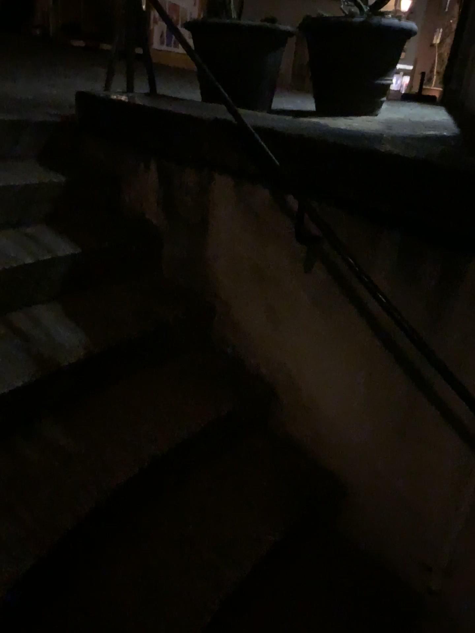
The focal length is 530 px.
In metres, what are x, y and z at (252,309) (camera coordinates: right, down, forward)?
(0.05, 0.00, 1.77)

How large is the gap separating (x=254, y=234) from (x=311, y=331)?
36cm

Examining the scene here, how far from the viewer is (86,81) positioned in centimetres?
412

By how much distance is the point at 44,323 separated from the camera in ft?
5.35

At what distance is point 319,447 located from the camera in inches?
67.0

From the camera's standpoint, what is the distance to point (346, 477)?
5.38 ft

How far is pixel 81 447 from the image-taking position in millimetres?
1404

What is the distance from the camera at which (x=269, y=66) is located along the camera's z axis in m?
2.34

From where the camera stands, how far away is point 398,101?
338 cm

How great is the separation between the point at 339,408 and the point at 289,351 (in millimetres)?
236

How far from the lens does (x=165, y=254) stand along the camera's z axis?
6.80 feet

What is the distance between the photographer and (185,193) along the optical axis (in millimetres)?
1912

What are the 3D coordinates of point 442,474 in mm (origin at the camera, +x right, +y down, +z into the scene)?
(542, 435, 1387)

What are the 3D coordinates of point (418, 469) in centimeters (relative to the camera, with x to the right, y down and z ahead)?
(50, 44, 144)
